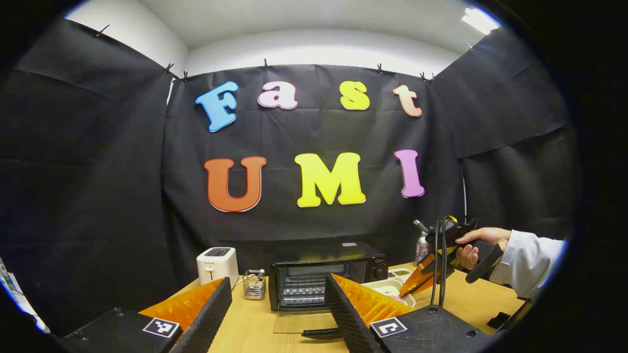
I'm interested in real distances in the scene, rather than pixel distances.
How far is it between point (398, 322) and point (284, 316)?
516 millimetres

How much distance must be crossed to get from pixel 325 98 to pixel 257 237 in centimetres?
89.9

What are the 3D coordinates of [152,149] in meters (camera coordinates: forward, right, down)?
(0.723, -0.746, -0.166)

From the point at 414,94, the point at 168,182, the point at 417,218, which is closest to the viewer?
the point at 168,182

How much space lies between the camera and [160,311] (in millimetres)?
59

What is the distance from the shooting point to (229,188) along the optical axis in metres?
0.874

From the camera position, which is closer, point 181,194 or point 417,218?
point 181,194

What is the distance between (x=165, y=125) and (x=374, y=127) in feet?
3.725

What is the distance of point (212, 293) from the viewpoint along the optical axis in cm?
9.4

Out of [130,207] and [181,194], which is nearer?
[130,207]

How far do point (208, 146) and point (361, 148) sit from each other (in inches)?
30.80

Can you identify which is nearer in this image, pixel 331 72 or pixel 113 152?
pixel 113 152

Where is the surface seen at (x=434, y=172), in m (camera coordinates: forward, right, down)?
(0.981, 0.677, -0.040)

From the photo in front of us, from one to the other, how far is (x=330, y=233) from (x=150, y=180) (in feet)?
2.897

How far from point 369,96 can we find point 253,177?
2.842 ft

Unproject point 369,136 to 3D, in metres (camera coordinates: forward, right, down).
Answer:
(1.052, 0.303, -0.246)

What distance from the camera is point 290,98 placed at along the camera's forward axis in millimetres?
1040

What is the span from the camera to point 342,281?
12.7 cm

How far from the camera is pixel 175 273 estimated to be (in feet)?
2.390

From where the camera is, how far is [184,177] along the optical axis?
822mm

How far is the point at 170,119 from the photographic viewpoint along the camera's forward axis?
2.779 ft

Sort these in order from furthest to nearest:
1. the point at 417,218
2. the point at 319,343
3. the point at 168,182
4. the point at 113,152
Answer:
the point at 417,218 → the point at 168,182 → the point at 113,152 → the point at 319,343

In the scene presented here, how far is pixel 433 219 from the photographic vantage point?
0.932 meters
